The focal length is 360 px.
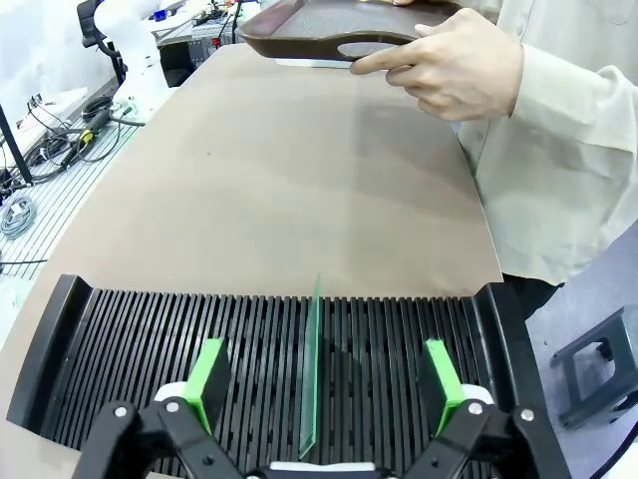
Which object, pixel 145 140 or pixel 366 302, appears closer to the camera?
pixel 366 302

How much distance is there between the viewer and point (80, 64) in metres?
2.523

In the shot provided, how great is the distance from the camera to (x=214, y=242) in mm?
424

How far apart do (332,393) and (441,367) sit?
0.188m

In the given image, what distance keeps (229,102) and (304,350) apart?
567 millimetres

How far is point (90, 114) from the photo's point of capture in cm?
96.5

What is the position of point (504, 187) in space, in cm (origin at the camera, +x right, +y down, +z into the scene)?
(26.2, -8.5, 45.4)

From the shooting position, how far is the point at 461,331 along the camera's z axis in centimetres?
31.6

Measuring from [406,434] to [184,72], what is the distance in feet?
9.407

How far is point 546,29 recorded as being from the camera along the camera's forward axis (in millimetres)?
313

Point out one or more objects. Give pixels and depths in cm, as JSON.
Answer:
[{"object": "rack", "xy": [151, 340], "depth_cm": 31.1}]

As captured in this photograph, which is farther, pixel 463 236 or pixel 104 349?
pixel 463 236

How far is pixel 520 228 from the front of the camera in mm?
454

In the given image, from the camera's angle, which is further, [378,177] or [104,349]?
[378,177]

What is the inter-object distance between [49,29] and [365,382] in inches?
137.57

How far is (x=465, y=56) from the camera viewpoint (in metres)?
0.246

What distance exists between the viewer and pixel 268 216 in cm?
45.2

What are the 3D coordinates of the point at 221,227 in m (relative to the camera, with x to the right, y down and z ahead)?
(-0.123, -0.026, 0.442)
